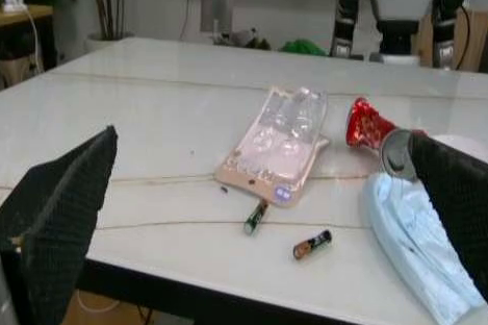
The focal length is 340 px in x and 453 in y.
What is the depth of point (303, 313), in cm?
25.2
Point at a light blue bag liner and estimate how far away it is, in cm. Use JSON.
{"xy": [406, 222], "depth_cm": 32.2}
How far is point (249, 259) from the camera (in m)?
0.297
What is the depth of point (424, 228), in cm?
32.3
